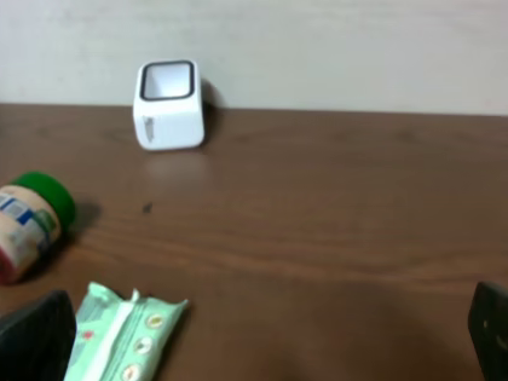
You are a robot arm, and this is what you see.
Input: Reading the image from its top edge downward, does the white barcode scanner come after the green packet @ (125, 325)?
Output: No.
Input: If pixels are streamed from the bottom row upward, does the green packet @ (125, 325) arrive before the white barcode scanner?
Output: Yes.
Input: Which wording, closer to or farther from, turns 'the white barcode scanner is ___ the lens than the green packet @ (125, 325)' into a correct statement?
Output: Farther from.
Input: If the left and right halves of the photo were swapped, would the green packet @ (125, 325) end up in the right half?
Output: Yes.
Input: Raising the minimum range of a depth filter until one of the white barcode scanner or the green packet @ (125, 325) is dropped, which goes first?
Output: The green packet.
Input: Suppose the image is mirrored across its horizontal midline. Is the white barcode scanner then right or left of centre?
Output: Left.
